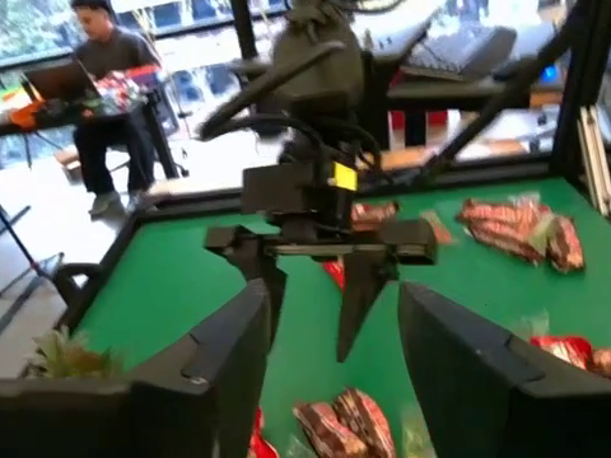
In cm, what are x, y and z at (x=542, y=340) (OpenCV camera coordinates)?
(21.5, 10.1, 38.2)

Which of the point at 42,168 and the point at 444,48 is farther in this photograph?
the point at 42,168

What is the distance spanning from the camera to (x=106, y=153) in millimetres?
2519

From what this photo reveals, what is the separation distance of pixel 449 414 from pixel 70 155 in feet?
12.383

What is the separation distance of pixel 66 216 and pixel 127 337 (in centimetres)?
259.4

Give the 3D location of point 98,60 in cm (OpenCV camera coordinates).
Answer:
(-107.1, -87.3, 207.5)

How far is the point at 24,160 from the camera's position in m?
3.328

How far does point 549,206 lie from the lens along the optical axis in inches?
23.87

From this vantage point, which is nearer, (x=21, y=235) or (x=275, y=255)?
(x=275, y=255)

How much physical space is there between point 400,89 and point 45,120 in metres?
1.636

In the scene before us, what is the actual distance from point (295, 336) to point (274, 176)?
0.254m

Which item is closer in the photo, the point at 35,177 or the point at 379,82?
the point at 379,82

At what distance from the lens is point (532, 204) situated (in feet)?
1.789

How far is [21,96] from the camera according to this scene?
6.728ft

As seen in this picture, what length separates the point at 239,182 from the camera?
790 mm

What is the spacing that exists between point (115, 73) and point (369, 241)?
2.263 m

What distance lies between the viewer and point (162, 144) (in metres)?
2.160

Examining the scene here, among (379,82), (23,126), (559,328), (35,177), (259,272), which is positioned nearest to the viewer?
(259,272)

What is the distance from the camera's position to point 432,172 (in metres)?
0.679

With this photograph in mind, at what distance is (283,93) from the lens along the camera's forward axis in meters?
0.268

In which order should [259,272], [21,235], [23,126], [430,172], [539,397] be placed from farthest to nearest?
1. [21,235]
2. [23,126]
3. [430,172]
4. [259,272]
5. [539,397]

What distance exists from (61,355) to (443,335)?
0.379 meters

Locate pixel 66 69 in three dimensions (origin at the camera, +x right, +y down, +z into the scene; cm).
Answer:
(-112.9, -75.6, 188.6)
